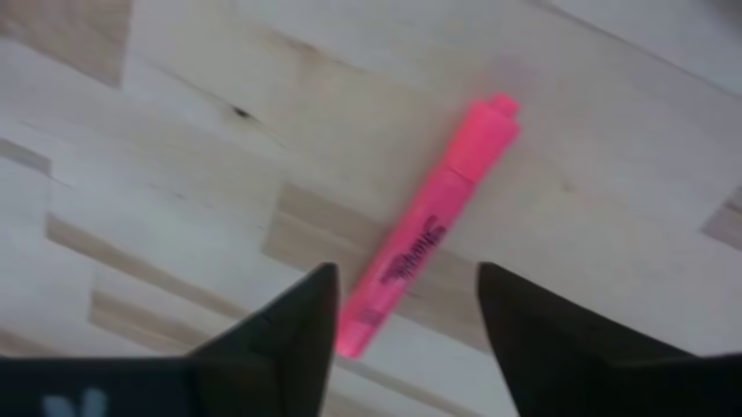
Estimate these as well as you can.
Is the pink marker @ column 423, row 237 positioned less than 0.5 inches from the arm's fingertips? No.
